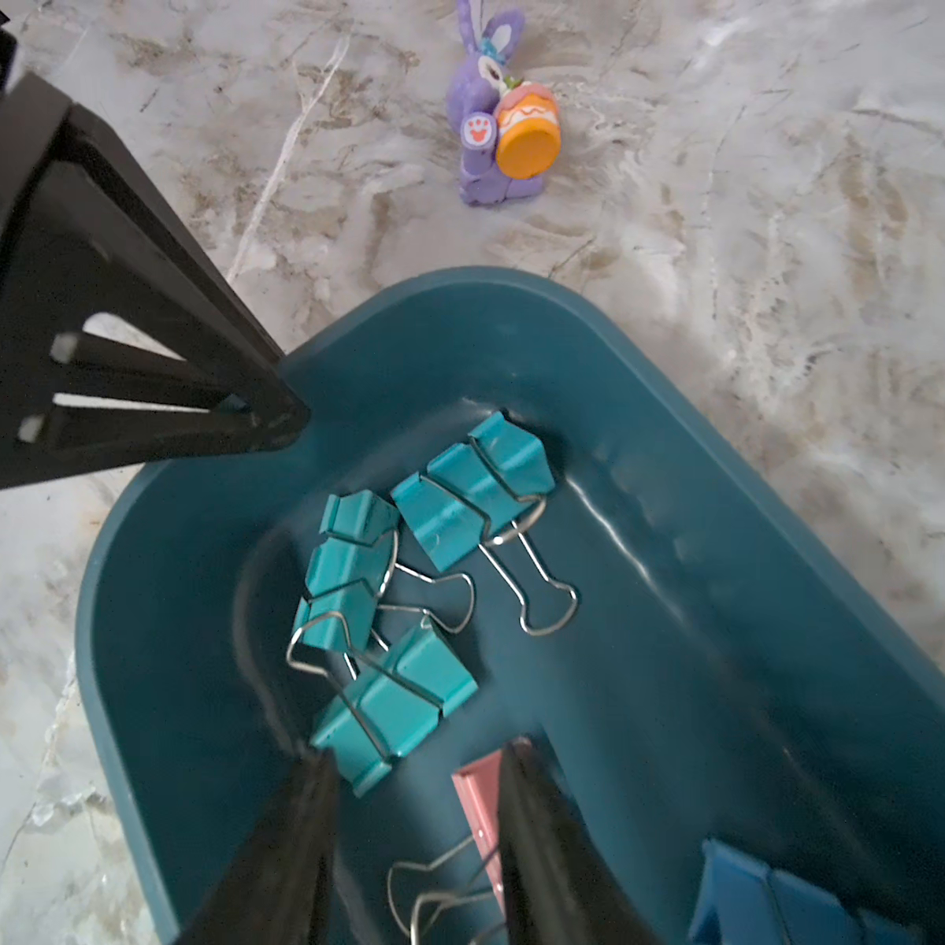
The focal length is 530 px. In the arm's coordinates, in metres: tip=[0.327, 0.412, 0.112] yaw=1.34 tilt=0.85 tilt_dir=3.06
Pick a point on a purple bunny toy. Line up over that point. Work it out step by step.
Purple bunny toy: pixel (498, 131)
Where the gripper would land: (461, 736)
Error right in the image ≈ 0.022 m
Error up in the image ≈ 0.203 m
Image right, in the arm's axes = (cos(yaw), sin(yaw)) = (cos(1.34), sin(1.34)) = (0.229, 0.973)
Image up, in the arm's axes = (-sin(yaw), cos(yaw)) = (-0.973, 0.229)
Move = error right × image right + error up × image up = 0.022 × (0.229, 0.973) + 0.203 × (-0.973, 0.229) = (-0.192, 0.068) m
New position = tip + move = (0.327, 0.412) + (-0.192, 0.068) = (0.135, 0.480) m
Length of the move = √((-0.192)² + 0.068²) = 0.204 m
Lined up before the move (within 0.02 m)? 0.204 ≥ 0.02, so no
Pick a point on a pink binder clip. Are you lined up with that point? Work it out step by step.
Pink binder clip: pixel (478, 786)
Where the gripper would land: (461, 736)
Error right in the image ≈ 0.006 m
Error up in the image ≈ -0.012 m
Image right, in the arm's axes = (cos(yaw), sin(yaw)) = (cos(1.34), sin(1.34)) = (0.229, 0.973)
Image up, in the arm's axes = (-sin(yaw), cos(yaw)) = (-0.973, 0.229)
Move = error right × image right + error up × image up = 0.006 × (0.229, 0.973) + (-0.012) × (-0.973, 0.229) = (0.013, 0.003) m
New position = tip + move = (0.327, 0.412) + (0.013, 0.003) = (0.340, 0.415) m
Length of the move = √(0.013² + 0.003²) = 0.013 m
Lined up (within 0.02 m)? 0.013 < 0.02, so yes
